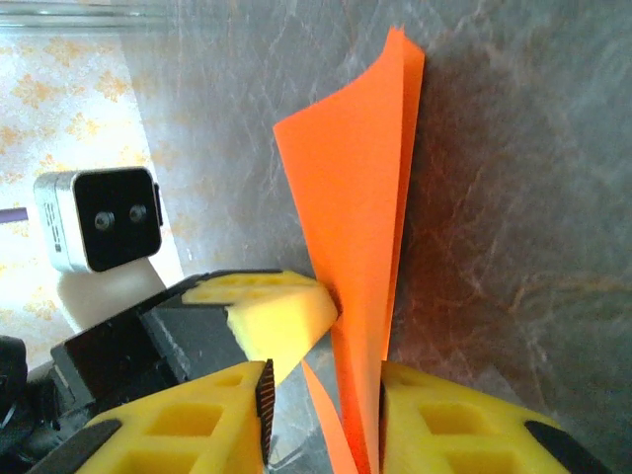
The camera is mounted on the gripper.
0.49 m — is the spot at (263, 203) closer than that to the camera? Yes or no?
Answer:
yes
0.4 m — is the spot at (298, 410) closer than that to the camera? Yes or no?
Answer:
yes
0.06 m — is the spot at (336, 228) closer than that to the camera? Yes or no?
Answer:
no
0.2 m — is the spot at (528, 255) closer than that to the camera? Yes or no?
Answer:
yes
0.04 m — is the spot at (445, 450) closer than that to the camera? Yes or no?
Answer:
no
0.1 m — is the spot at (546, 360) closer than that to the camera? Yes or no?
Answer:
yes
